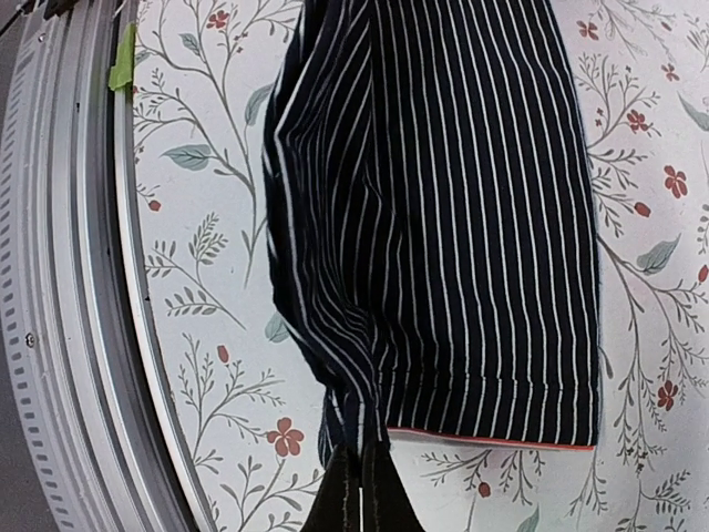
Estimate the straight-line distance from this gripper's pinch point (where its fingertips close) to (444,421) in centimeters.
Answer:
6.5

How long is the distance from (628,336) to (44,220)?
0.349 m

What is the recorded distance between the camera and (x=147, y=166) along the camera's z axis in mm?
186

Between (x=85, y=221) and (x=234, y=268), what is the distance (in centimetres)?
11.5

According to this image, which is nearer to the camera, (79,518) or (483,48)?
(483,48)

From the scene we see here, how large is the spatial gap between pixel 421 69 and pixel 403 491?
0.165 m

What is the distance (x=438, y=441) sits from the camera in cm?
14.9

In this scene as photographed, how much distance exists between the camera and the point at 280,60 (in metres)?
0.178

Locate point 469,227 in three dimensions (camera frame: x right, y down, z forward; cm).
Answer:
(4.6, -1.5, 15.0)

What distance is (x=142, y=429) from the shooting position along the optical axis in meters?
0.181

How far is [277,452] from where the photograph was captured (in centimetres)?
16.0

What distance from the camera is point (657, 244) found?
13.9 cm

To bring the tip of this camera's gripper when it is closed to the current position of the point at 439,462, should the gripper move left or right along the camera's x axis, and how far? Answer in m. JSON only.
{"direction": "right", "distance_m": 0.035}

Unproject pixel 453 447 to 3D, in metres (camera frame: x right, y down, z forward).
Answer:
(0.042, 0.079, 0.147)

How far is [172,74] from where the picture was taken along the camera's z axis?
0.190 meters

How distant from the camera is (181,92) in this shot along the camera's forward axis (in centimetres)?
18.7

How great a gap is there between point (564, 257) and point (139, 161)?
225mm

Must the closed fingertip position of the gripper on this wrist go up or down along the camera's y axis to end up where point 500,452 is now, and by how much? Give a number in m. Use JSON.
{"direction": "down", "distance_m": 0.030}

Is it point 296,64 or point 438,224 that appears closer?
point 296,64

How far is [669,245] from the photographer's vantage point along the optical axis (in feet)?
0.450

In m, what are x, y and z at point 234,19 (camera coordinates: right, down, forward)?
(-0.073, -0.147, 0.187)

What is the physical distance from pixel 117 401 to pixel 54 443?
86 millimetres

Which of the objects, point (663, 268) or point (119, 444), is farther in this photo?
point (119, 444)

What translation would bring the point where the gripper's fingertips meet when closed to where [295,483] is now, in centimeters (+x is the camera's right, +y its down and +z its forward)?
(-3.0, 5.2, 6.4)

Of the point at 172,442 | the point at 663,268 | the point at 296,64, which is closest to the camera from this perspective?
the point at 296,64

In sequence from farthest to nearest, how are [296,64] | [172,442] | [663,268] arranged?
[172,442], [663,268], [296,64]

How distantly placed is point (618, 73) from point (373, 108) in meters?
0.133
